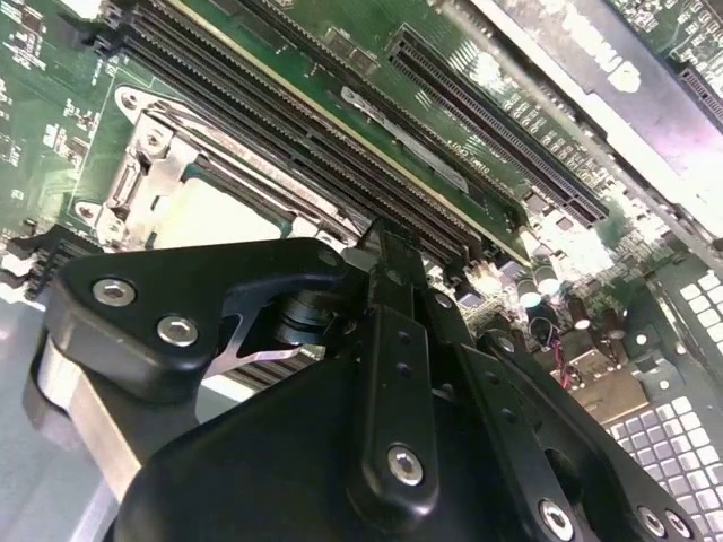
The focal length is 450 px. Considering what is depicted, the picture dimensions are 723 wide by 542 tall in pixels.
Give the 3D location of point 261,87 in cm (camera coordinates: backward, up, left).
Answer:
(-14.0, 5.7, 3.1)

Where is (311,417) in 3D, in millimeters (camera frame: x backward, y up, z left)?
(-74, -25, 8)

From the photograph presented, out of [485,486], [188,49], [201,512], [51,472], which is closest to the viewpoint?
[201,512]

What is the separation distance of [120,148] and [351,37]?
9.3 centimetres

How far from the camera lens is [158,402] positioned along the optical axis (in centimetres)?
7.2

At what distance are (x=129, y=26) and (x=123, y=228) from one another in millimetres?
78

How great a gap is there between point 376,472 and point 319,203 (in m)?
0.119

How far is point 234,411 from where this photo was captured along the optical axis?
0.069 metres

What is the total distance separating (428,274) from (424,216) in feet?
0.102

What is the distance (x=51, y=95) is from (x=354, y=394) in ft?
0.489

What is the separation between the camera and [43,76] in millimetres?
146

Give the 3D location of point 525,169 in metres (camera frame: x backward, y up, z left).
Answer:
(-0.143, 0.031, -0.053)

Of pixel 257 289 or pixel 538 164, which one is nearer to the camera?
pixel 257 289

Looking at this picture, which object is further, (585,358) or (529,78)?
(585,358)

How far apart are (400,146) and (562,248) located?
0.246ft

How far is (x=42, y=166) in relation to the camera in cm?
16.9

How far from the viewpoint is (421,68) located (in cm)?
12.6

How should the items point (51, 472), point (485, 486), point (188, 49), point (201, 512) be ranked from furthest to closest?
point (51, 472)
point (188, 49)
point (485, 486)
point (201, 512)

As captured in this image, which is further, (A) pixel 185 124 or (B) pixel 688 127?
(A) pixel 185 124

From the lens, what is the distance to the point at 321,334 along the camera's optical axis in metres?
0.117

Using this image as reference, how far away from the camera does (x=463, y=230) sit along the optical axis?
0.169 metres

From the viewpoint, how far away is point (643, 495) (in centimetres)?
8.5

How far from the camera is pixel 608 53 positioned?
0.064m
